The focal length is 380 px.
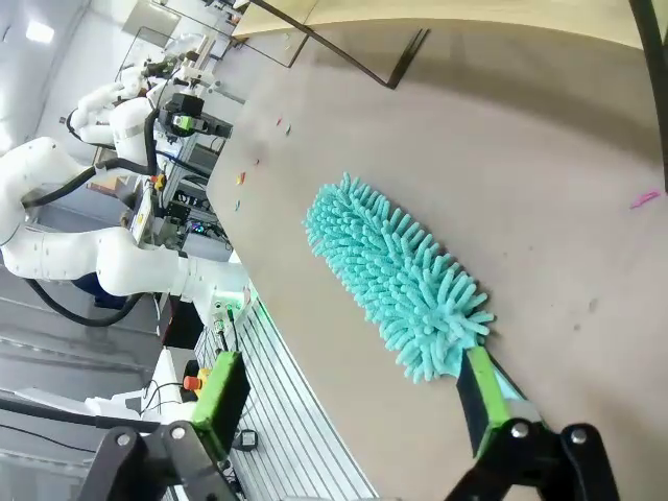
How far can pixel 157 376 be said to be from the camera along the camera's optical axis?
3.672 feet

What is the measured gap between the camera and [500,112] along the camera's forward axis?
35.1 centimetres

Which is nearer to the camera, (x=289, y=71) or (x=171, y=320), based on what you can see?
(x=289, y=71)

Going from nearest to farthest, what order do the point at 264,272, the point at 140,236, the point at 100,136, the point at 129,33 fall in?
the point at 264,272 → the point at 100,136 → the point at 140,236 → the point at 129,33

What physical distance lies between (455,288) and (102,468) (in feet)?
1.031

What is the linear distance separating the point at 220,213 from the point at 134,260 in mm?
239

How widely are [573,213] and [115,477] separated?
339 mm

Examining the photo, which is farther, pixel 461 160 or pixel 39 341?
pixel 39 341

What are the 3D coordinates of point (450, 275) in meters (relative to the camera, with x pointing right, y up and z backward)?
(0.109, -0.017, -0.344)

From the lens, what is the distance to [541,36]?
16.1 cm

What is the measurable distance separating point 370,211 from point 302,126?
30.9 centimetres

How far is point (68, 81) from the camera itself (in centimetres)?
433.0

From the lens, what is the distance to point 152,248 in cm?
84.6

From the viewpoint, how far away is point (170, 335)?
2188 millimetres

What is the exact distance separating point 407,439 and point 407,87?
1.433 feet

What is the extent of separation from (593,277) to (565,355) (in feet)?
0.217

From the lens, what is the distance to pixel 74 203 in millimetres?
4929

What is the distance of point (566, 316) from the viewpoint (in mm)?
262

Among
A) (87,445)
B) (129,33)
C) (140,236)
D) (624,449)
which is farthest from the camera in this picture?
(129,33)

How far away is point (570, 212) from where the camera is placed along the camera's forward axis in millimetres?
276

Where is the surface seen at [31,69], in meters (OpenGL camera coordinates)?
(-3.678, 2.286, -3.090)

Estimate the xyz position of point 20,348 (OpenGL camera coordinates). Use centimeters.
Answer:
(-319.2, -92.3, -280.5)
